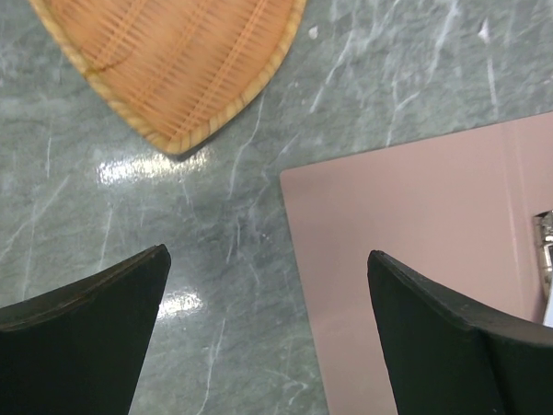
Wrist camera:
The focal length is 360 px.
> how far is the spot at pixel (374, 360) from the spot at pixel (349, 129) in real life
Give it in cm. A rough figure will do.
22
> how far apart the spot at pixel (36, 252) and the spot at pixel (420, 56)
Give it in cm. A rough figure will do.
37
> Which has the larger depth value, the spot at pixel (36, 252) or the spot at pixel (493, 16)?
spot at pixel (493, 16)
> Find which of the spot at pixel (514, 292) and the spot at pixel (349, 129) lies farther from the camera.
spot at pixel (514, 292)
> Determine whether the spot at pixel (374, 360) is positioned at a distance of less than 50 cm from the camera.
Yes.
> How far are the spot at pixel (505, 238) and the spot at pixel (493, 16) from each other (cm)? A rough figure will do.
22
> Tell me how far into the scene the spot at pixel (420, 56) sits, measured from the camera. Give it in cm. A rough figure will do.
34
> Tell me the distance from the camera to the spot at pixel (505, 238). Give it in cm. A rough figure will do.
37
